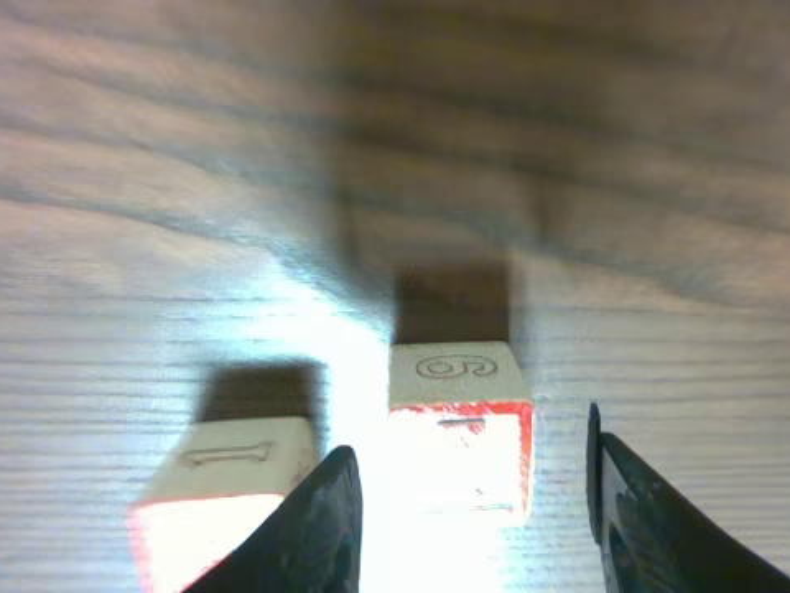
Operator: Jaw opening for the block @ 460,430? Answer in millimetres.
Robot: 28 mm
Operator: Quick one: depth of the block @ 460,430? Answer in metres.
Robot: 0.103 m
